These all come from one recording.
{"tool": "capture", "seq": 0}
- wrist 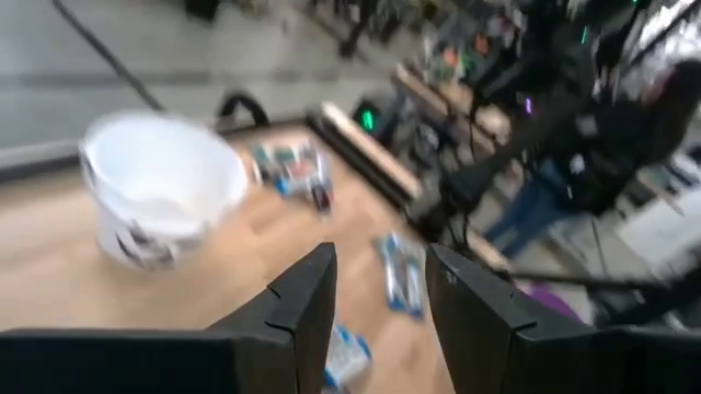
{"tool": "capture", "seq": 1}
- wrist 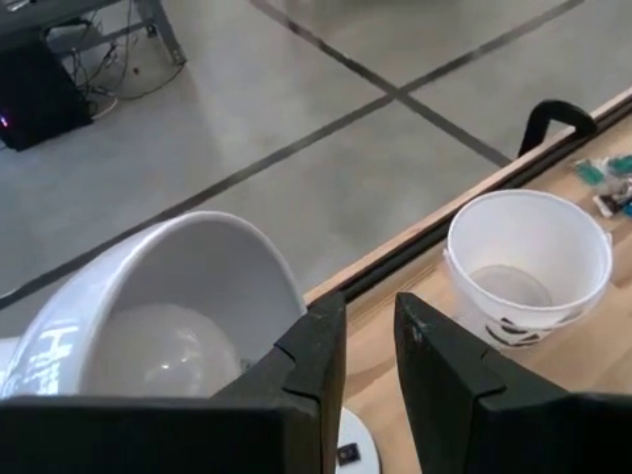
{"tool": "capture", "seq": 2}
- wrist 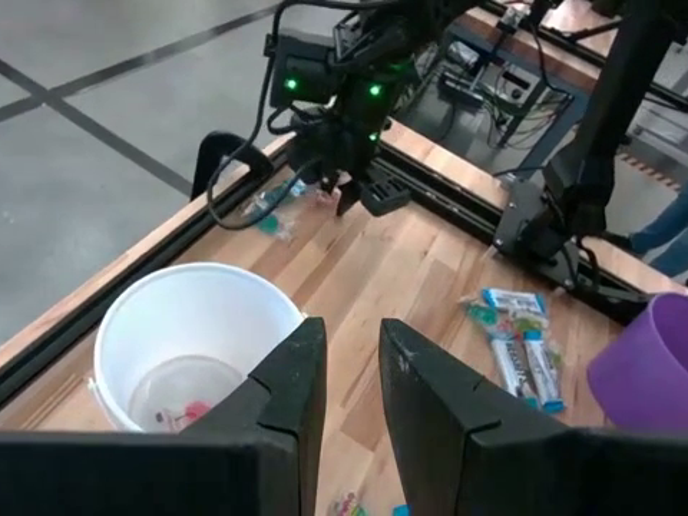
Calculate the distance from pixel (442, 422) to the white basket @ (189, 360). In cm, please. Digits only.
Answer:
39.2
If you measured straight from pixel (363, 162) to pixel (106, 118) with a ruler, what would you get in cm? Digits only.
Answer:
182.0
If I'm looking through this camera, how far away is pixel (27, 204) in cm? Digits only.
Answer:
152.0
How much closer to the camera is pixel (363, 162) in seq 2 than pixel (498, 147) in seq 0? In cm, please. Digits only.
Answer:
14.3
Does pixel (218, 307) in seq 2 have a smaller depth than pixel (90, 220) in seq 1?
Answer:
Yes.
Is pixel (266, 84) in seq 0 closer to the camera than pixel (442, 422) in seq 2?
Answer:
No.
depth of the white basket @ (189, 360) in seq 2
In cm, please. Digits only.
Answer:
42.0
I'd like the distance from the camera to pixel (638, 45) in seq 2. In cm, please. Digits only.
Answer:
47.0
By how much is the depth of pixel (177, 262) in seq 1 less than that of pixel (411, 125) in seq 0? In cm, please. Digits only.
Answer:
294.5
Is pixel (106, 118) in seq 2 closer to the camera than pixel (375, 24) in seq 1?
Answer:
Yes.
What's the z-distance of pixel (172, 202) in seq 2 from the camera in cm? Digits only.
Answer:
174.7
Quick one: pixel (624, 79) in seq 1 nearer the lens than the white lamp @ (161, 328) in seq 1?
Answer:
No.
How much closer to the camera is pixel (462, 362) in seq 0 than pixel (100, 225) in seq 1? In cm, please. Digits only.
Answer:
197.4
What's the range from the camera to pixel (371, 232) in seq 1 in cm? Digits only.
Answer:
174.8
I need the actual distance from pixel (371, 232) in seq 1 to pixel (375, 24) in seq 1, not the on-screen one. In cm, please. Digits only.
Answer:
188.9
